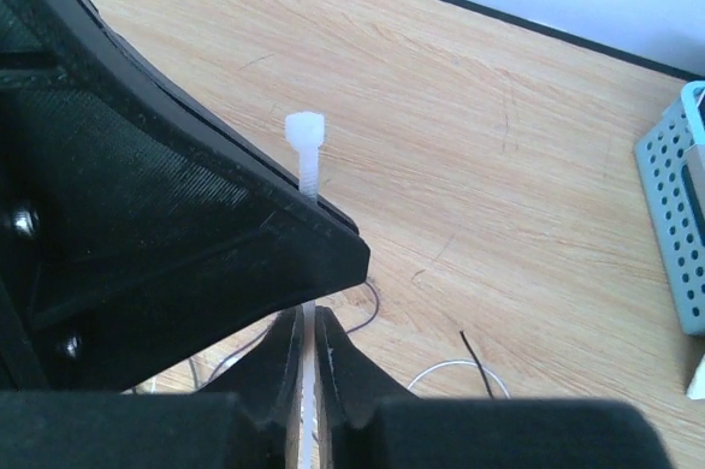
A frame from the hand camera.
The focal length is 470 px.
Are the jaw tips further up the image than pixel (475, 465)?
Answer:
Yes.
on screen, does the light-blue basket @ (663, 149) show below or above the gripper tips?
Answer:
The light-blue basket @ (663, 149) appears above the gripper tips in the camera image.
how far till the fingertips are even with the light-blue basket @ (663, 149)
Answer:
Looks like 0.265 meters.
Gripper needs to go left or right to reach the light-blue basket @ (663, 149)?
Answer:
Right!
